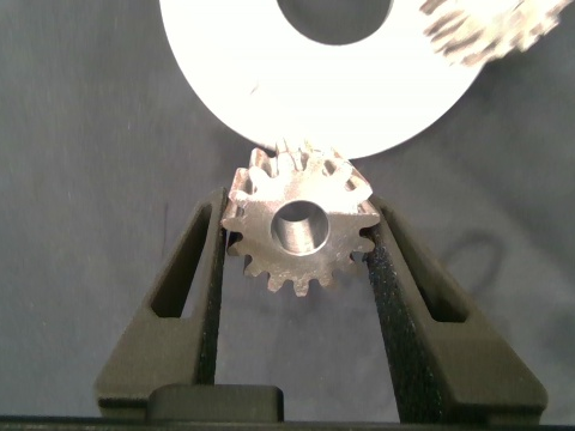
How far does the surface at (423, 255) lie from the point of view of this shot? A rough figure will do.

~9 centimeters

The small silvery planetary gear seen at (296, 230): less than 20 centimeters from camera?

yes

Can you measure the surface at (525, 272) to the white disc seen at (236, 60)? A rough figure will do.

~17 centimeters

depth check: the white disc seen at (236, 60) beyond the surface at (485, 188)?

no

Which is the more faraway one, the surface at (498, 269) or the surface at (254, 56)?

the surface at (498, 269)

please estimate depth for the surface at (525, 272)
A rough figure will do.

~20 centimeters

